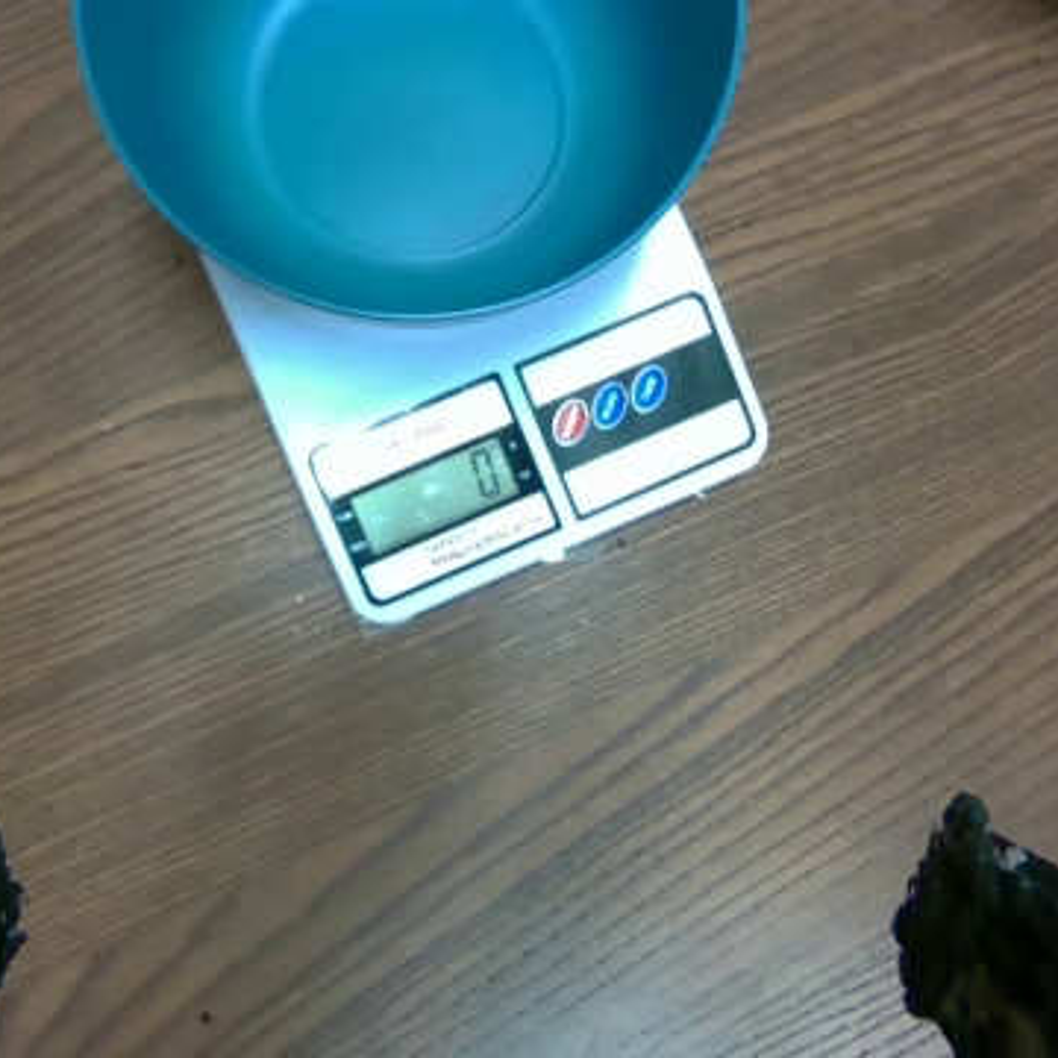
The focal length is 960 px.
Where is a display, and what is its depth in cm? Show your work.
Position in the image: (439, 495)
Endpoints: (363, 527), (509, 465)
Size in the image = √((509 - 363)² + (527 - 465)²) = 159 px
Real size ≈ 5.2 cm
Depth = focal length × real size / size in the image = 960 × 5.2 / 159 = 31.4 cm
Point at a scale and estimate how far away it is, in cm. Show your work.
Position in the image: (492, 436)
Endpoints: (286, 450), (709, 281)
Size in the image = √((709 - 286)² + (450 - 281)²) = 456 px
Real size ≈ 15.0 cm
Depth = focal length × real size / size in the image = 960 × 15.0 / 456 = 31.6 cm
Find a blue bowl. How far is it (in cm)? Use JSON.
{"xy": [412, 157], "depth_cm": 31.0}
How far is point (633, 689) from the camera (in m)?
0.331
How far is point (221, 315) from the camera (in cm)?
33.0
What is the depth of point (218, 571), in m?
0.325
